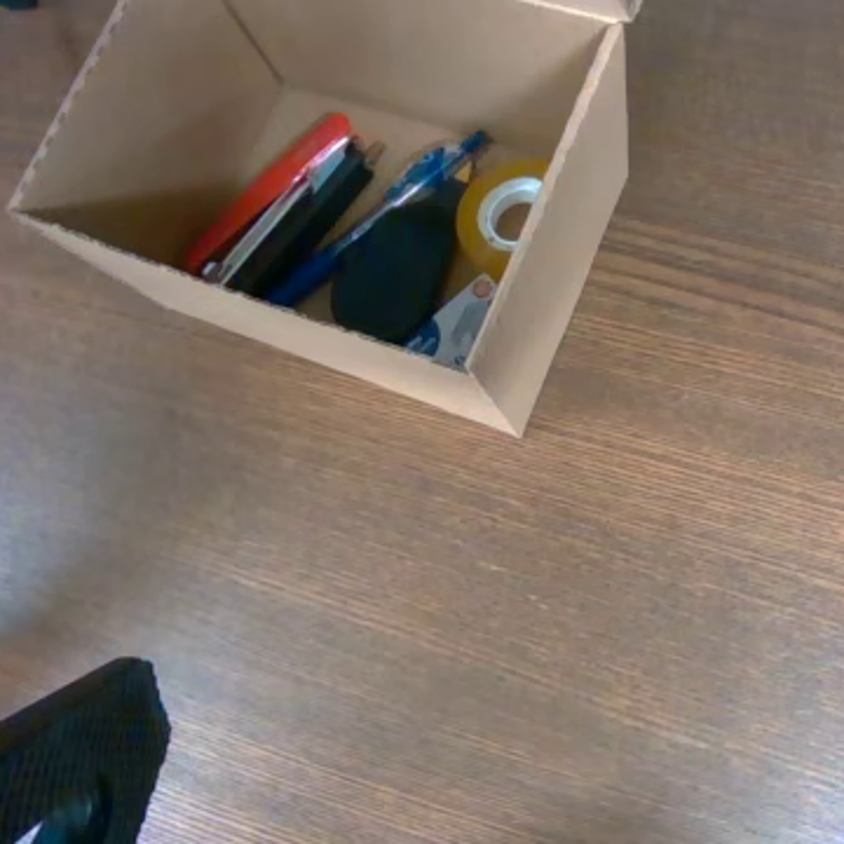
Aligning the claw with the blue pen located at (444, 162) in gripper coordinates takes 0.041m to the left and 0.033m up.
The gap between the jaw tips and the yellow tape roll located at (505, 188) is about 0.282m.
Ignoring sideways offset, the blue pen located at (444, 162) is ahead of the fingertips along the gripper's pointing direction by 0.302m.
